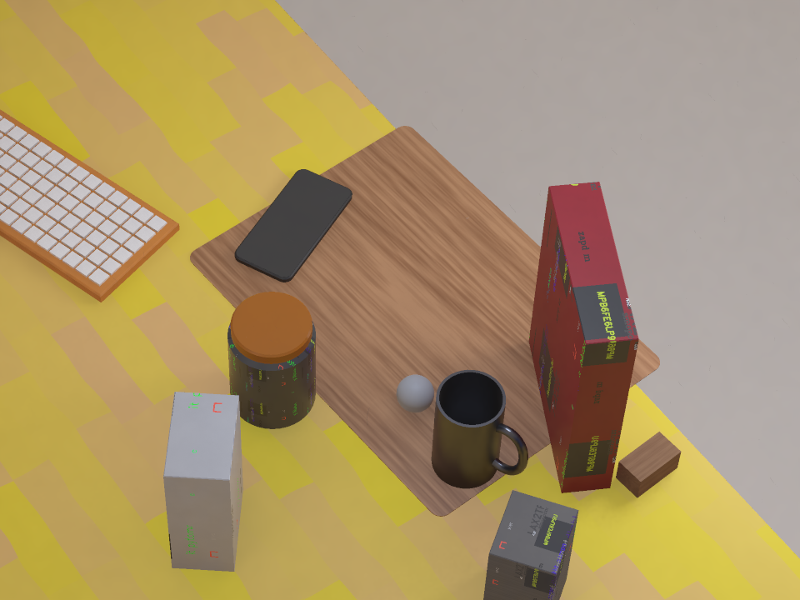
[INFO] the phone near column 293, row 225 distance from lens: 256 cm
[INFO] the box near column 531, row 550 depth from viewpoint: 218 cm
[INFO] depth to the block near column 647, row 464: 236 cm
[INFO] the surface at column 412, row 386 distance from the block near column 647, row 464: 26 cm
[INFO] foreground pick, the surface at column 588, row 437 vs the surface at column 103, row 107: the surface at column 588, row 437
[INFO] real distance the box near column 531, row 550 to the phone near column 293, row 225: 55 cm
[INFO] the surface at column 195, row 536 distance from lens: 225 cm
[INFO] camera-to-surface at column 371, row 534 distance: 233 cm
